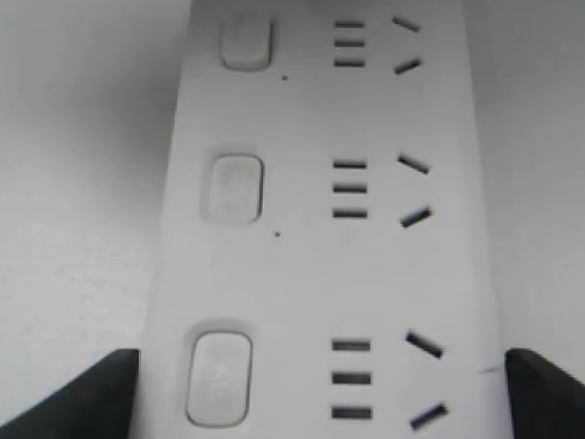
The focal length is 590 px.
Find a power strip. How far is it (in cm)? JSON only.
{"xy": [320, 428], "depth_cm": 10.7}
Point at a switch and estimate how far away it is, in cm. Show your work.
Position in the image: (218, 392)
Endpoints: (215, 425), (223, 332)
Size in the image = sqrt((223 - 215)**2 + (425 - 332)**2) = 93 px
Physical size ~ 1.7 cm
Distance = focal length * physical size / size in the image = 590 * 1.7 / 93 = 10.8 cm
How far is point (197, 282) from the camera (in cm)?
11.9
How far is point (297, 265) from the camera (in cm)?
12.1
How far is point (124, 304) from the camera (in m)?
0.150
